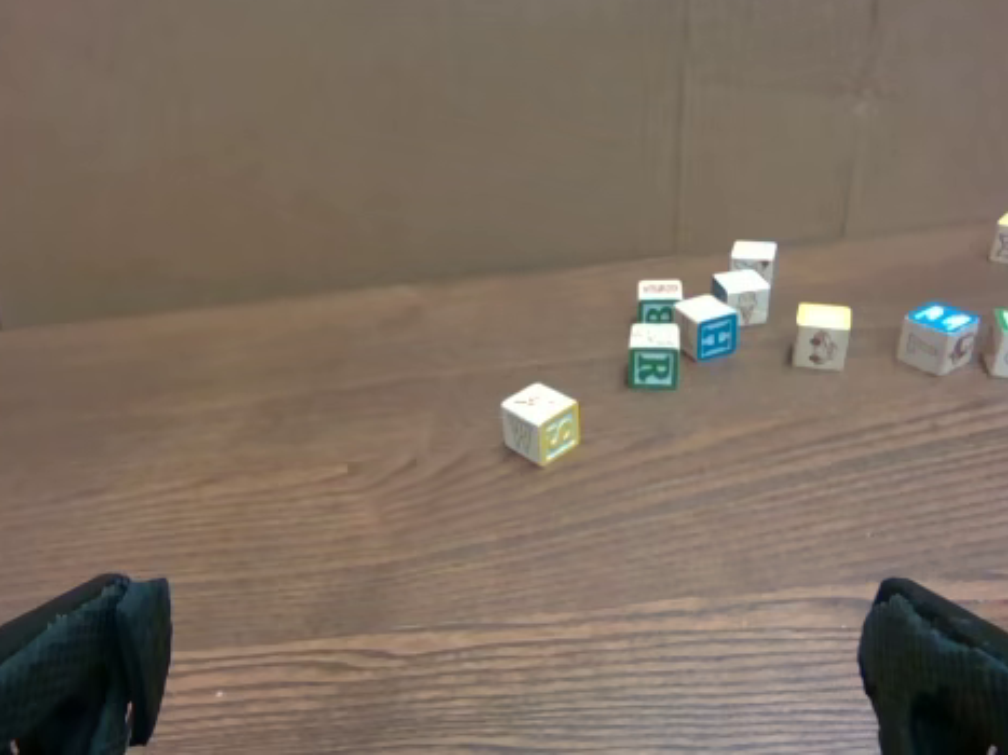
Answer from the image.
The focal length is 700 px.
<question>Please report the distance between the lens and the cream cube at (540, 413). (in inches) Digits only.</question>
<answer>14.9</answer>
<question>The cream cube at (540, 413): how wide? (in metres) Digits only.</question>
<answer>0.042</answer>
